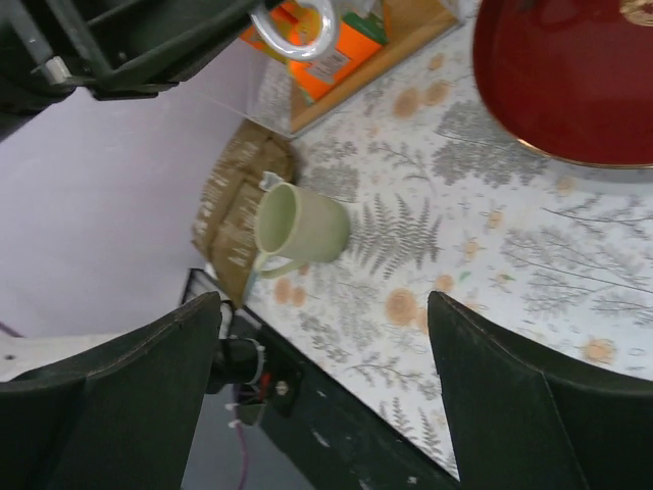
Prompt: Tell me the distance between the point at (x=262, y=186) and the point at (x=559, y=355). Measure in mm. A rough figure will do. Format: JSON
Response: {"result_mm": 571}

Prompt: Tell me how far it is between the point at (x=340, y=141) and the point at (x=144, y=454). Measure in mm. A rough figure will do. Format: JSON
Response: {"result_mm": 507}

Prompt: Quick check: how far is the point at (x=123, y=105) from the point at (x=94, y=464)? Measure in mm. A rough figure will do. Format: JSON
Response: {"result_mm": 722}

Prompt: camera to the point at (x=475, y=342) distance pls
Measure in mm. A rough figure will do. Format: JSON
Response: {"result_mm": 100}

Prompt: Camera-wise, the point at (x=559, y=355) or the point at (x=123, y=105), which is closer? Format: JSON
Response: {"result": "point at (x=559, y=355)"}

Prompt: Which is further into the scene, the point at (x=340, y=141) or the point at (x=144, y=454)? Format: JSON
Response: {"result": "point at (x=340, y=141)"}

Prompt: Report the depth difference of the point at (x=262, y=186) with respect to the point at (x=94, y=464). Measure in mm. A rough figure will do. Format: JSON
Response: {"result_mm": 555}

